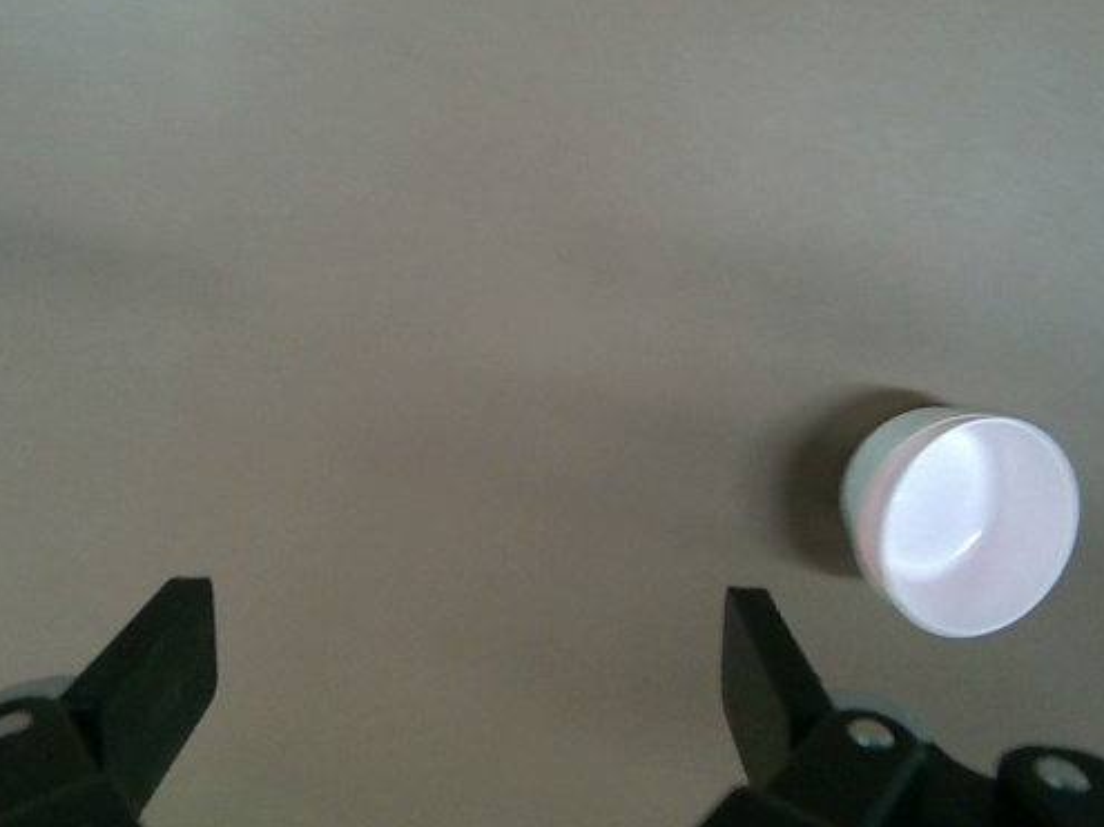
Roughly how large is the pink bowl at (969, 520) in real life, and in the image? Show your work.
True size ≈ 12.3 cm
Edge pixels: (844, 523), (1080, 523)
Apparent size = 1080 - 844 = 236 px
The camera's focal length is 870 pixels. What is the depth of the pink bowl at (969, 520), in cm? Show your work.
Distance from the camera = focal length × true size / apparent size = 870 × 12.3 / 236 = 45.3 cm
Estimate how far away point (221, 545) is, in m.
0.478
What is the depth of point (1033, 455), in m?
0.456
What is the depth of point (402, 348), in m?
0.464
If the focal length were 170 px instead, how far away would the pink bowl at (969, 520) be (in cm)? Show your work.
Distance from the camera = focal length × true size / apparent size = 170 × 12.3 / 236 = 8.9 cm
